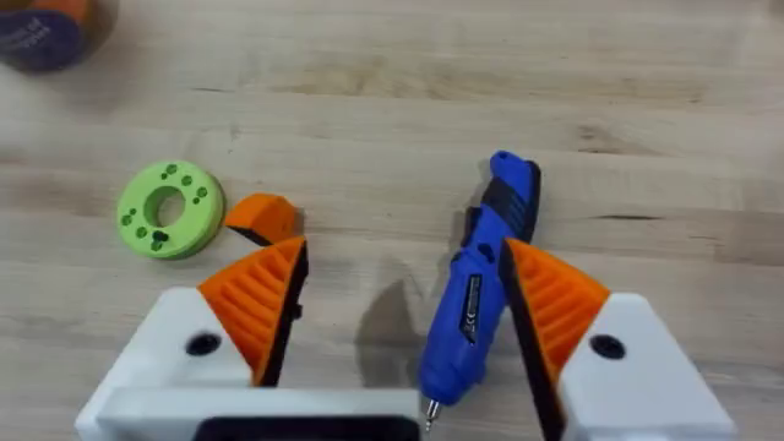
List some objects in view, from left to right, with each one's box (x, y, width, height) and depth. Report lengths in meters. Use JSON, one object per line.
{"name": "blue and orange container", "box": [0, 0, 94, 71], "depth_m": 0.404}
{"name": "green plastic ring", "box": [116, 162, 108, 98], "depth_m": 0.374}
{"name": "orange plastic part", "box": [225, 194, 71, 51], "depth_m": 0.334}
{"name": "blue electric screwdriver", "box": [419, 151, 121, 280], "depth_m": 0.295}

